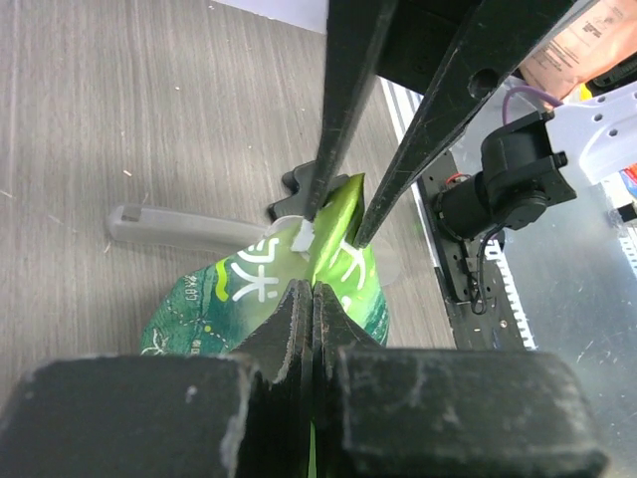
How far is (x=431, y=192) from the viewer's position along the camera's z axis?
0.47 meters

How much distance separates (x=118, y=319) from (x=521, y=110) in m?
0.69

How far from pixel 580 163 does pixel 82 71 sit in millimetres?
420

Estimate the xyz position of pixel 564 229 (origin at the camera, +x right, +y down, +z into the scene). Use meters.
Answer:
(0.379, -0.018, 0.598)

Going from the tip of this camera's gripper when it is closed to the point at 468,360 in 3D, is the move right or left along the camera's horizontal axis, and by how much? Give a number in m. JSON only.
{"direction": "right", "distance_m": 0.016}

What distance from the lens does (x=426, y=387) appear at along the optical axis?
0.03m

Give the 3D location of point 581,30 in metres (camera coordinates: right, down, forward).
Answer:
(0.419, -0.336, 0.617)

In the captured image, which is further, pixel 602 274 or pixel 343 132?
pixel 602 274

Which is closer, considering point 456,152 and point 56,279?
point 56,279

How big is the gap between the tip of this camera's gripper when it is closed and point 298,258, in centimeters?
2.9

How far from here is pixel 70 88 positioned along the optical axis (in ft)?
1.01

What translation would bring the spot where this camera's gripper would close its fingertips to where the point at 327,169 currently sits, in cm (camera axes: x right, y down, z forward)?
(0.7, -4.6, 0.5)

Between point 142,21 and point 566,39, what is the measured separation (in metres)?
0.64

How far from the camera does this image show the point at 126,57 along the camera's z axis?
343 mm

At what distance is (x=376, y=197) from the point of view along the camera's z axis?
15.6cm

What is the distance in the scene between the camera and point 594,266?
0.60 metres

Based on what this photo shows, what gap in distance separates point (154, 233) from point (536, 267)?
0.48 m

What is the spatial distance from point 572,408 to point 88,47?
1.338ft

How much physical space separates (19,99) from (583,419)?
373 mm

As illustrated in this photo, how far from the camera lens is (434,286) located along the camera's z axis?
0.42m

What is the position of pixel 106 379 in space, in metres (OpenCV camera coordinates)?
(-0.018, 0.012, 0.032)

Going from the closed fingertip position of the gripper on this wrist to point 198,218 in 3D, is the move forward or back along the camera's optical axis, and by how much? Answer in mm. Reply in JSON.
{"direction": "forward", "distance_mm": 138}

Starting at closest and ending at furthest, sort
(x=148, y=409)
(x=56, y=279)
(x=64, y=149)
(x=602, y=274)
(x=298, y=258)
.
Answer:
(x=148, y=409) → (x=298, y=258) → (x=56, y=279) → (x=64, y=149) → (x=602, y=274)

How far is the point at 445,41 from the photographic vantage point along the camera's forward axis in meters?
0.15

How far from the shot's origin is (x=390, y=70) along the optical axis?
0.18 m

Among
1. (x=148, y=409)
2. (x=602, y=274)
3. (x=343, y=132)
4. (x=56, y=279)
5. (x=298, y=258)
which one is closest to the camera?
(x=148, y=409)

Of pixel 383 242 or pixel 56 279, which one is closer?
pixel 56 279
